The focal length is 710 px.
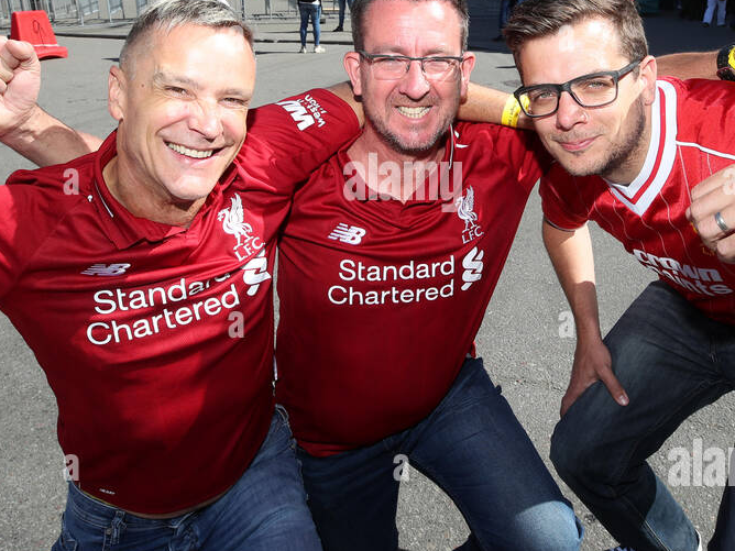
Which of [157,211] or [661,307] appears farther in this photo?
[661,307]

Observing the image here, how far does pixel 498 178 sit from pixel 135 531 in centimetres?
173

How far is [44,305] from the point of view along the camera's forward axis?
205 cm

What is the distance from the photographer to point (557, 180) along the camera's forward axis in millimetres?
2718

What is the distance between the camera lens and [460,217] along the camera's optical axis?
2.61 metres

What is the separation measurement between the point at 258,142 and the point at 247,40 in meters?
0.37

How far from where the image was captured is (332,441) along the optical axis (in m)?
2.71

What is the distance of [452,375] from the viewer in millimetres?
2721

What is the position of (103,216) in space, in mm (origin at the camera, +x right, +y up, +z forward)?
(-748, 174, 2056)

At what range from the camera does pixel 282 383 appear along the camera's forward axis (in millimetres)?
2778

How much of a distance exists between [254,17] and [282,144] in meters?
21.5

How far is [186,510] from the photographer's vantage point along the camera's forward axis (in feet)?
7.29

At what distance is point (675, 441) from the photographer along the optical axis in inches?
131

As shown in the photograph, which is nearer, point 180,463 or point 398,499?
point 180,463

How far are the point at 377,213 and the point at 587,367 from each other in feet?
3.27

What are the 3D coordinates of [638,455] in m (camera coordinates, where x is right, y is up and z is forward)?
(0.96, -0.63, 2.50)

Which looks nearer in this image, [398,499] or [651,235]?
[651,235]

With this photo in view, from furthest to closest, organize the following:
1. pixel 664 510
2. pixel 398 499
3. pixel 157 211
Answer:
pixel 398 499 > pixel 664 510 > pixel 157 211

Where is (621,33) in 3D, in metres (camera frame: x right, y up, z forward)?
(0.81, 0.77, 2.18)

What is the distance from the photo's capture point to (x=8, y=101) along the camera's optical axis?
2.37m

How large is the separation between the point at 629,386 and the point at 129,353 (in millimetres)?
1705

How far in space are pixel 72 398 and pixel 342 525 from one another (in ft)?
3.53

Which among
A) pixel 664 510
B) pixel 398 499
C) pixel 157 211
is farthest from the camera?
pixel 398 499
